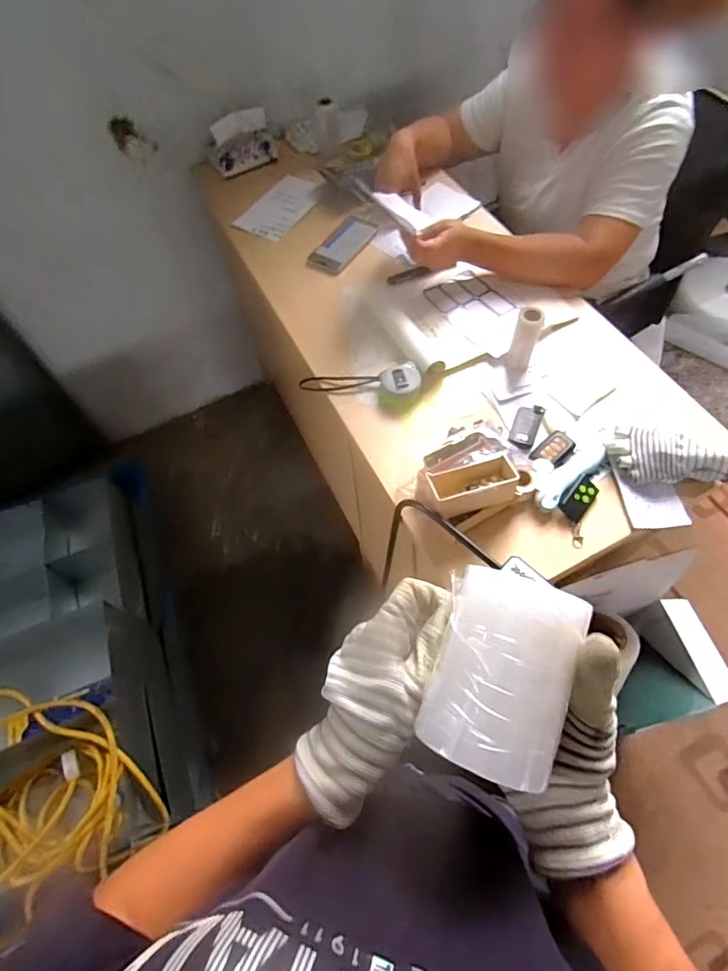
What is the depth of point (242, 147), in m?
1.056
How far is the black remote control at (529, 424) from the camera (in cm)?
74.6
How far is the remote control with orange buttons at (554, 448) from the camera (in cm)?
71.4
